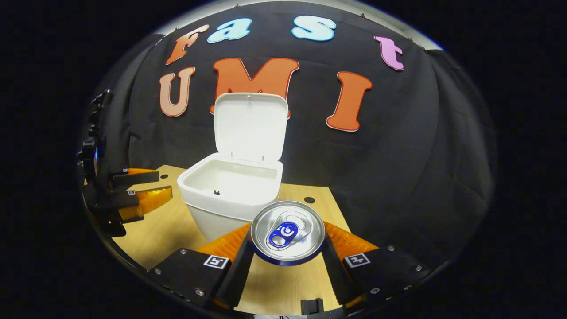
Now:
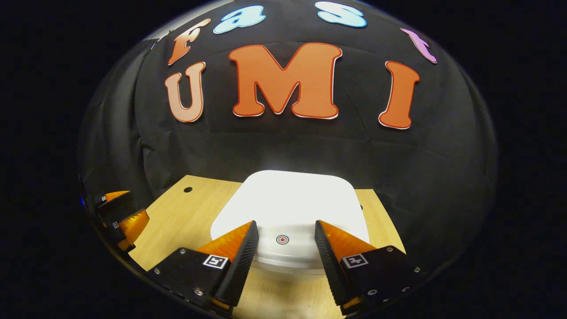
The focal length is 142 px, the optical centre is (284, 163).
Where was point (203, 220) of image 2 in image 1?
[174, 200]
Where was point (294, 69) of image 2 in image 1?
[259, 80]
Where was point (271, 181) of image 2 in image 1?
[224, 160]
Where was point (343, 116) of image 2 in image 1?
[296, 118]
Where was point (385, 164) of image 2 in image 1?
[336, 162]
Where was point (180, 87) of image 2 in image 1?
[171, 85]
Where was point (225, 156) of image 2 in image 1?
[199, 148]
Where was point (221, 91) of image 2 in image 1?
[203, 93]
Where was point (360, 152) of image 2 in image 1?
[311, 150]
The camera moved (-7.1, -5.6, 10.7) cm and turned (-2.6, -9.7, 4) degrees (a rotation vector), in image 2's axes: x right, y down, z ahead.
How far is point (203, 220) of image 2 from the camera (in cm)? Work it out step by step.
Match in image 1: (174, 200)
Lens distortion: too large to triangulate
Depth ≈ 44.5 cm
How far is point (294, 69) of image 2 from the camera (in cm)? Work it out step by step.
Match in image 1: (259, 80)
Lens distortion: too large to triangulate
Depth ≈ 32.7 cm
